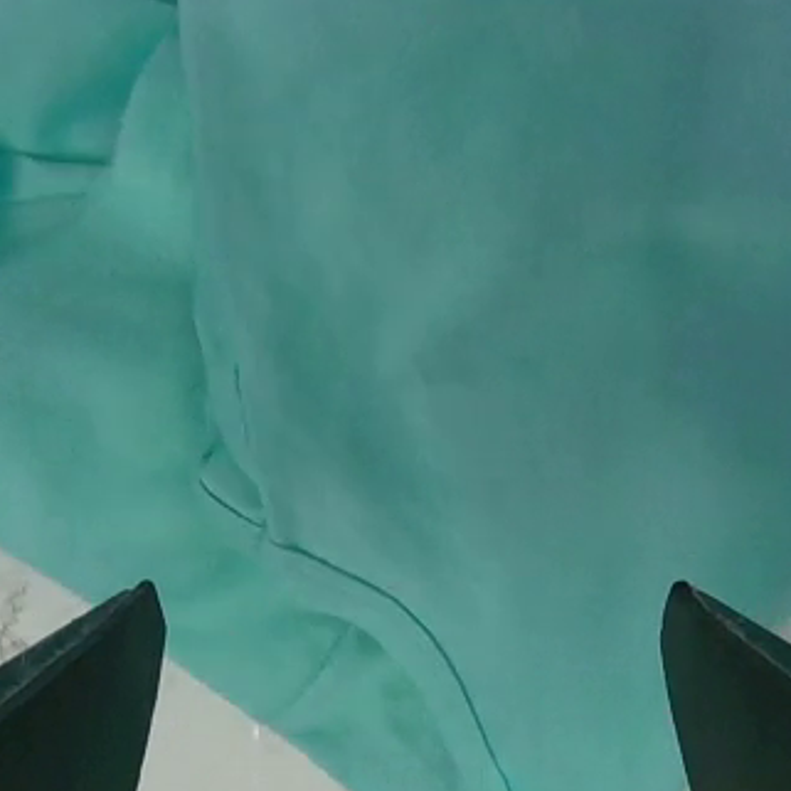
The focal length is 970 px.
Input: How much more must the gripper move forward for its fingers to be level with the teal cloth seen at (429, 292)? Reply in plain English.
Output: The forward distance from the fingertips along the tool axis to the teal cloth seen at (429, 292) is 0.105 metres.
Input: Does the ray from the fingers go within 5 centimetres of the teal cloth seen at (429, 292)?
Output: Yes.
